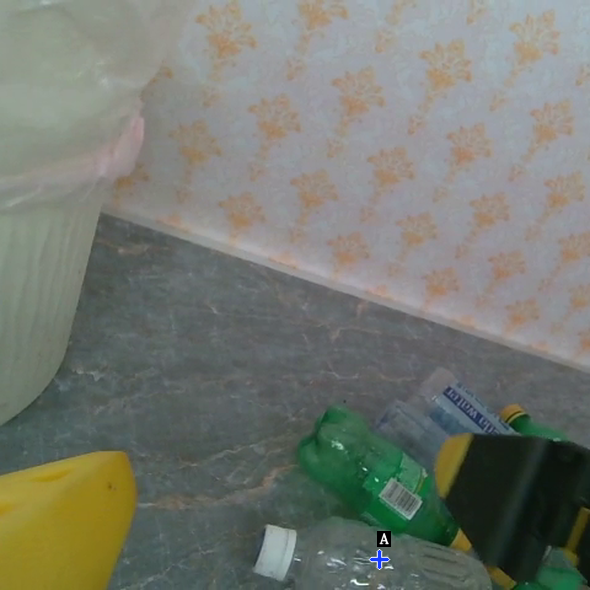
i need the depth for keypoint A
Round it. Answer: I'd estimate 32 cm.
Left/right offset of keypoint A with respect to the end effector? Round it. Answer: About 1 cm to the right.
